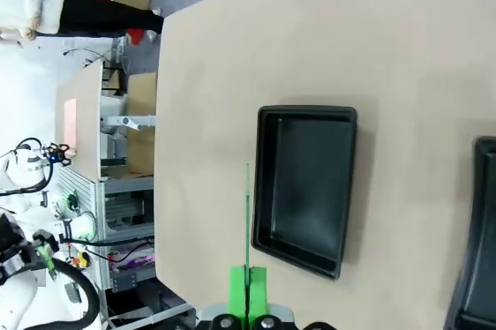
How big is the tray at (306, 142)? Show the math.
True span ≈ 18.9 cm
Opposite edges: (299, 265), (308, 106)
Apparent span = √((308 - 299)² + (265 - 106)²) = 159 px
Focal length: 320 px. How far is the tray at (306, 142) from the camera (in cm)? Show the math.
Distance = focal length × true span / apparent span = 320 × 18.9 / 159 = 38.0 cm
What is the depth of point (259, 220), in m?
0.42
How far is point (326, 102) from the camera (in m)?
0.35
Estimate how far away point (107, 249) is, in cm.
156.6
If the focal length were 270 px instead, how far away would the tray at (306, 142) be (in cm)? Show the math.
Distance = focal length × true span / apparent span = 270 × 18.9 / 159 = 32.1 cm
